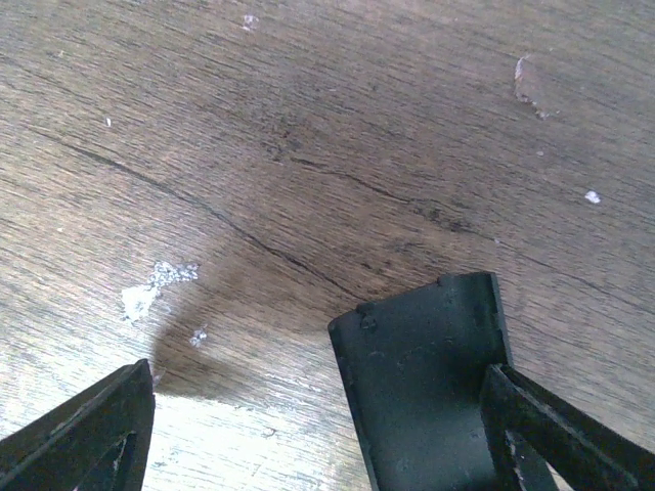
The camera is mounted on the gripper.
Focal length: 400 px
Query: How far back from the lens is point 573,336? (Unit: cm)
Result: 9.6 cm.
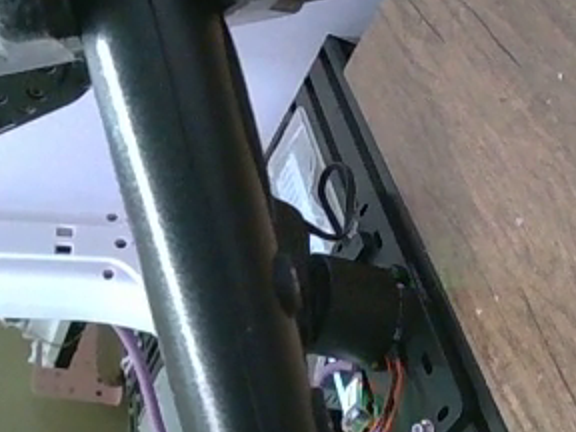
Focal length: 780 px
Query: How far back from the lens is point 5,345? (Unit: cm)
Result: 363.8 cm.
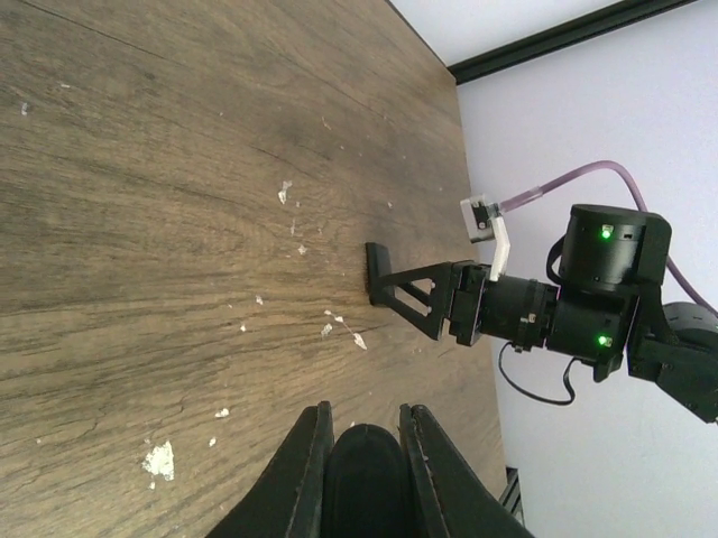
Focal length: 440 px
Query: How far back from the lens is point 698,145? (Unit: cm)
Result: 64.0 cm.
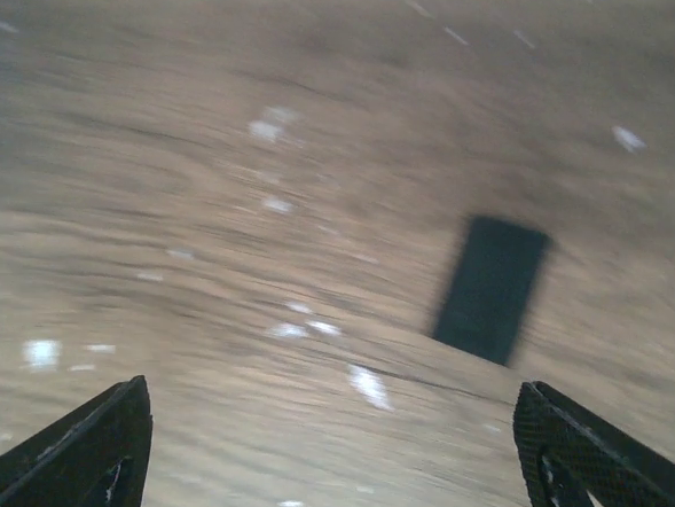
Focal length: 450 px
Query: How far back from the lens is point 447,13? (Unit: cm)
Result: 22.7 cm.
